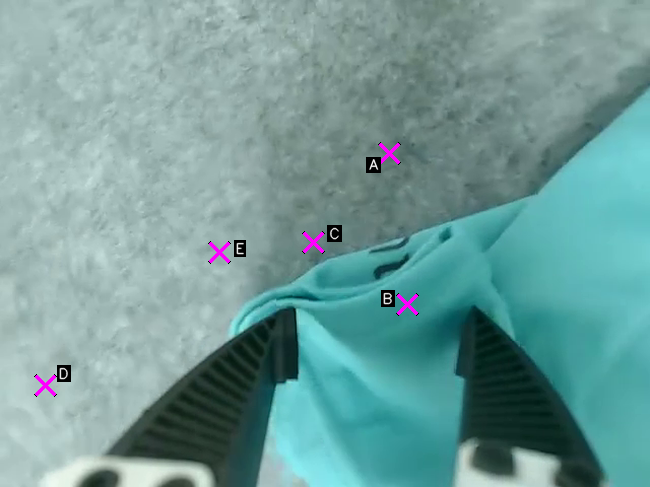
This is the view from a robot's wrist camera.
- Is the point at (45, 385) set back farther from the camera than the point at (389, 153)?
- yes
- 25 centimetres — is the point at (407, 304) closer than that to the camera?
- yes
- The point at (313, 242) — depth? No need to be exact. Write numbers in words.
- sixteen centimetres
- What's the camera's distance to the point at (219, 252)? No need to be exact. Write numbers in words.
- seventeen centimetres
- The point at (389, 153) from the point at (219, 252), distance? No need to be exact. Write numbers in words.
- seven centimetres
